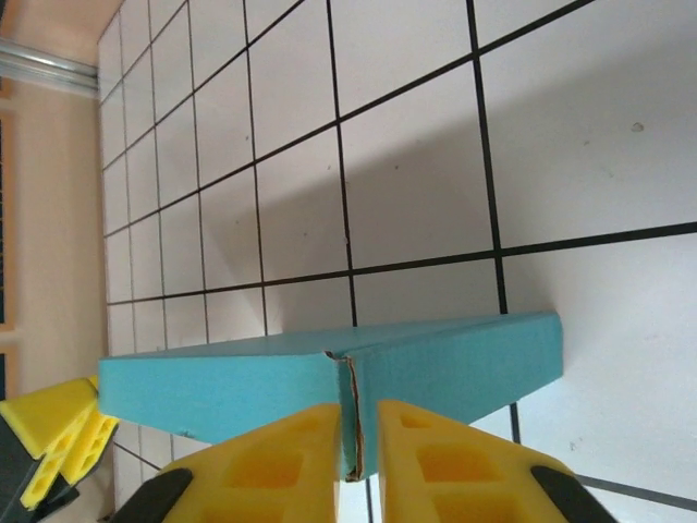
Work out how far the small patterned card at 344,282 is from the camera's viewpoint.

I don't see a small patterned card.

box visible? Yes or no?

yes

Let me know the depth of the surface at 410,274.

0.243 metres

